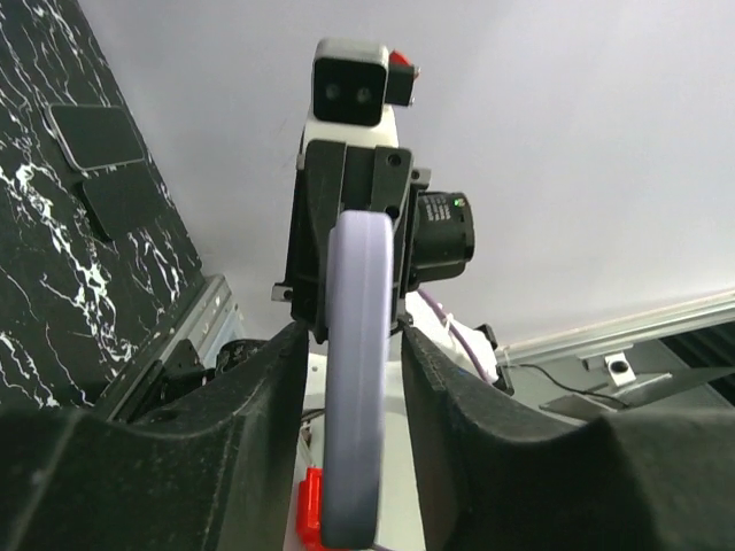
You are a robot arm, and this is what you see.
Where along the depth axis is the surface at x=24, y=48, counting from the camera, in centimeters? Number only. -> 45.2
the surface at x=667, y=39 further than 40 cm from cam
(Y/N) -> Y.
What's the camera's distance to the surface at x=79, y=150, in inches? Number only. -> 19.5
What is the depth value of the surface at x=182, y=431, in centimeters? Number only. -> 6.2
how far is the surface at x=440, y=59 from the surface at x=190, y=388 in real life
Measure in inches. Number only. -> 21.0
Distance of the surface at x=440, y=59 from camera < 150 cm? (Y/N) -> Y.
